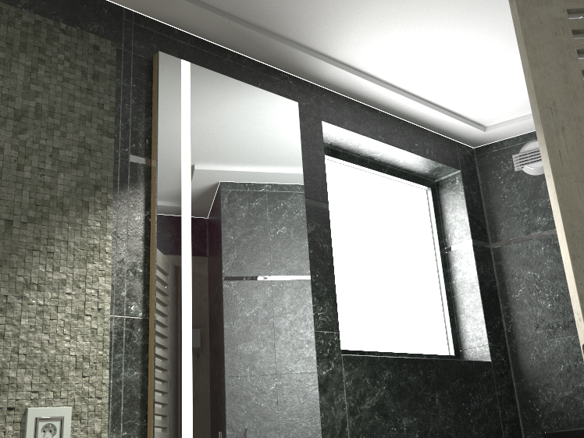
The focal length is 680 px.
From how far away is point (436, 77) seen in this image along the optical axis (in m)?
3.24

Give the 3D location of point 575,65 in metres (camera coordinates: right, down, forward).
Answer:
(0.77, -0.42, 1.79)

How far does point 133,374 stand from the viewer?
2.20 m

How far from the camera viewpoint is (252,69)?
295 cm

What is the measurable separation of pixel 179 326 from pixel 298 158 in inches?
37.2

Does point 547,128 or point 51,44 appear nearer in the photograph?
point 547,128

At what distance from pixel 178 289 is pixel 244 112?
0.82 metres

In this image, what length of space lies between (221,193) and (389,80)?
3.76ft

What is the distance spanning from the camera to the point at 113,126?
2.42 metres

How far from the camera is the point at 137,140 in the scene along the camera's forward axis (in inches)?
97.2

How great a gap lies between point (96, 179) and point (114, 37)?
579mm

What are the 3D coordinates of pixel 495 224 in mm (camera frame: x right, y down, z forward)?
(1152, 32, 3779)

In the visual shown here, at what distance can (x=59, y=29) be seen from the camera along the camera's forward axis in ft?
7.87

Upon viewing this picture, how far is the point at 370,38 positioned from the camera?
2.91m

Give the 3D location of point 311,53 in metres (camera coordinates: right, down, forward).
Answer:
(0.09, -0.73, 2.97)

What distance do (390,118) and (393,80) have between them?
299 millimetres

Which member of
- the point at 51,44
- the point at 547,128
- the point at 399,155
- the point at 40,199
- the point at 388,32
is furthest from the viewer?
the point at 399,155

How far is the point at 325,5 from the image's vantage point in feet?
8.82

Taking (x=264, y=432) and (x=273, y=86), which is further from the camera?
(x=273, y=86)

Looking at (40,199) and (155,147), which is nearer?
(40,199)

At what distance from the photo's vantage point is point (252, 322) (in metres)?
2.49

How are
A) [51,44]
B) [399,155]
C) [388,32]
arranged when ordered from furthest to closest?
[399,155], [388,32], [51,44]

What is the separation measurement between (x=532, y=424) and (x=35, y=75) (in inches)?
110
